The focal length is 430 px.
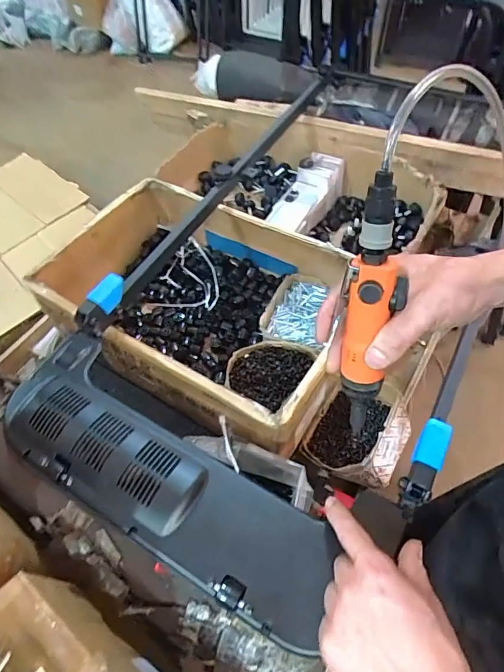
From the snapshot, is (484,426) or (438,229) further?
(484,426)

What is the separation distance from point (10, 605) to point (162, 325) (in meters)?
0.540

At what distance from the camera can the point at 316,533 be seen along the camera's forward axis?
0.432m

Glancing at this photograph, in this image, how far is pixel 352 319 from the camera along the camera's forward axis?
376 mm

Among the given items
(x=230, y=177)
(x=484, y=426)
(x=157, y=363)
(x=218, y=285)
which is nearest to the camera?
(x=157, y=363)

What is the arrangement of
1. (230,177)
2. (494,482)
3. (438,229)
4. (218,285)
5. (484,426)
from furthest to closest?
1. (484,426)
2. (438,229)
3. (218,285)
4. (230,177)
5. (494,482)

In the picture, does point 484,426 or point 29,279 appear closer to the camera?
point 29,279

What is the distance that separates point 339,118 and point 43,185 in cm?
170.9

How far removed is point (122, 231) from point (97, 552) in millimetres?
642

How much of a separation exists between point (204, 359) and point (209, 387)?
0.224 metres

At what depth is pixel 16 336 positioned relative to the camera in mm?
1650

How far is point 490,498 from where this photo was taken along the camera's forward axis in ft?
1.743

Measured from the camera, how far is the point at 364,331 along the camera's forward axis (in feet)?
1.242

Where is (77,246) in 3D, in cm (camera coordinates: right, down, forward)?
(-33.0, -16.9, 80.9)

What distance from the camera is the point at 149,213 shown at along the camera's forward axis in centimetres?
99.2

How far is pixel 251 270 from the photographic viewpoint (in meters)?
0.903

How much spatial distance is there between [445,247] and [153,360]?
0.692 meters

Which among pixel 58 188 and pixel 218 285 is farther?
pixel 58 188

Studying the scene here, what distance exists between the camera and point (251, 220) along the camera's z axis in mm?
809

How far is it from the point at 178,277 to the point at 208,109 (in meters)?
0.485

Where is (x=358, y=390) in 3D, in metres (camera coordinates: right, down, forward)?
(0.101, 0.052, 0.409)

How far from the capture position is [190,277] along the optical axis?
0.909 meters

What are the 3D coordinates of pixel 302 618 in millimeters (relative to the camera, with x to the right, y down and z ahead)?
(45, 257, 393)
